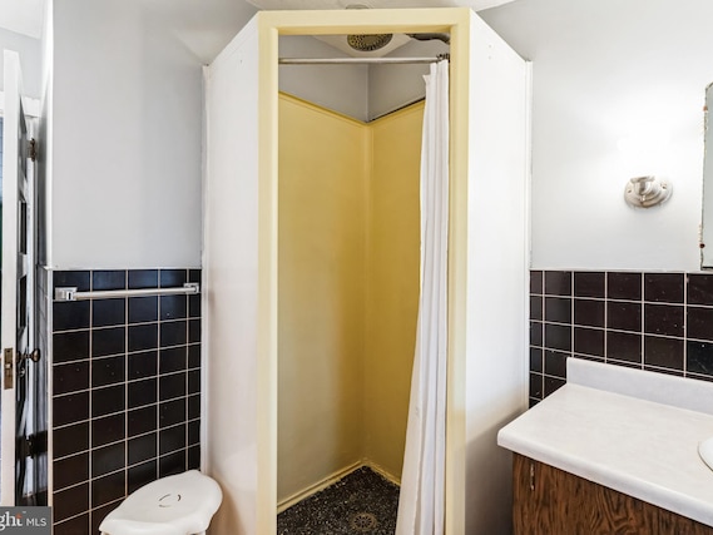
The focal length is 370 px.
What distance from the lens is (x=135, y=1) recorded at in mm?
1448

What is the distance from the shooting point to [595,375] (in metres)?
1.36

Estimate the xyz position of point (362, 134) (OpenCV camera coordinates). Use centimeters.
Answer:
(4, -78, 220)

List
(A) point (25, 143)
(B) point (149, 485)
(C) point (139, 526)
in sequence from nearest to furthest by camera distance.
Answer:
(C) point (139, 526) → (B) point (149, 485) → (A) point (25, 143)

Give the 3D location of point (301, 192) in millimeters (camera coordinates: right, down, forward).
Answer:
(-281, -386, 1928)

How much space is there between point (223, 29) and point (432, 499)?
2.07 meters

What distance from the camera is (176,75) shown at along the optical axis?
1.54 metres

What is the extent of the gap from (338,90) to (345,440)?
1988mm

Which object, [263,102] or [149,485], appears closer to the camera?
[263,102]

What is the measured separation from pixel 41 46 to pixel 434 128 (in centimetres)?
187

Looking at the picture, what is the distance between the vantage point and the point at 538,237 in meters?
1.52

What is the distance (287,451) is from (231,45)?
6.03ft

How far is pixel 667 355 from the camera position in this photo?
4.01ft

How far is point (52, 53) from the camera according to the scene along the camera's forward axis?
4.32 ft

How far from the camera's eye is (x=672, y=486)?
30.5 inches

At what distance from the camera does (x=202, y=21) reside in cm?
160

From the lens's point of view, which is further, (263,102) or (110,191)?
(110,191)

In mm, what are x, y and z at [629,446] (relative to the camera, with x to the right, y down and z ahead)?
(708, 464, 951)

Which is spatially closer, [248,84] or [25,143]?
[248,84]

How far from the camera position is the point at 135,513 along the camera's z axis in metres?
1.27

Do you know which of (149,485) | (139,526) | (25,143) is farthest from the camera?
(25,143)

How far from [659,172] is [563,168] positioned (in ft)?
1.00

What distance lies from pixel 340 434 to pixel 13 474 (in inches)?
54.5
